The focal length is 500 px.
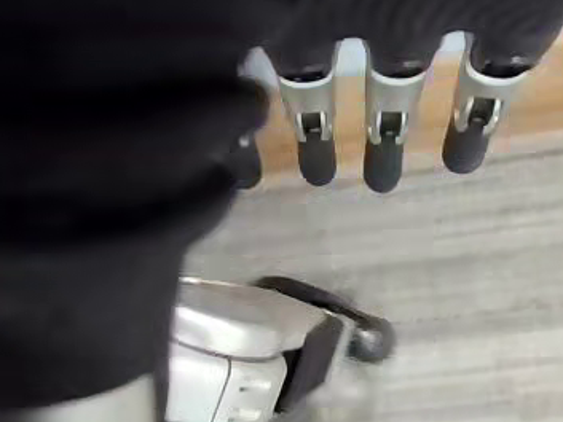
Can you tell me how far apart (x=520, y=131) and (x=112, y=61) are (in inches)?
25.94

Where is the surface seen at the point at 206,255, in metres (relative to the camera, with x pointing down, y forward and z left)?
(0.059, 0.654, 0.097)

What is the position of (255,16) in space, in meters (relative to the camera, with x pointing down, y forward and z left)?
(-0.032, 0.087, 0.004)

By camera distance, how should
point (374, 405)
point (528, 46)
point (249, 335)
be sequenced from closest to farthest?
point (528, 46) → point (249, 335) → point (374, 405)

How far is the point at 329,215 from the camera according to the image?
0.658 meters

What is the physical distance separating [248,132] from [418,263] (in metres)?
0.537

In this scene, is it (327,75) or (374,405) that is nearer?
(327,75)

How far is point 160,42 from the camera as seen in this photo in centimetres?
8.9

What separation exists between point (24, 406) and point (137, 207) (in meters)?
0.067

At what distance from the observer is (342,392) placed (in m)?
0.580

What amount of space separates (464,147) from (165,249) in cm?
11.4

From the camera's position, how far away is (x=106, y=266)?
10.7 centimetres

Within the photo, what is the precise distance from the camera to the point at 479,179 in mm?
645

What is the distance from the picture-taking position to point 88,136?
0.090 metres

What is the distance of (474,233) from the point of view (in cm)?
61.9

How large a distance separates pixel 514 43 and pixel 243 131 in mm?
62

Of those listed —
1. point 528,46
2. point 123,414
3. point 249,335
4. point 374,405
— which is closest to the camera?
point 528,46

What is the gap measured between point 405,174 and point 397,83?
54.1 cm

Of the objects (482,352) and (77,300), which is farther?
(482,352)

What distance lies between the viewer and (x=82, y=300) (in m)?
0.112

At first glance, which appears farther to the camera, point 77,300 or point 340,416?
point 340,416

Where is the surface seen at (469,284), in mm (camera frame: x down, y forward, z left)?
(90, 600, -231)

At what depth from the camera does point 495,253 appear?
609 mm
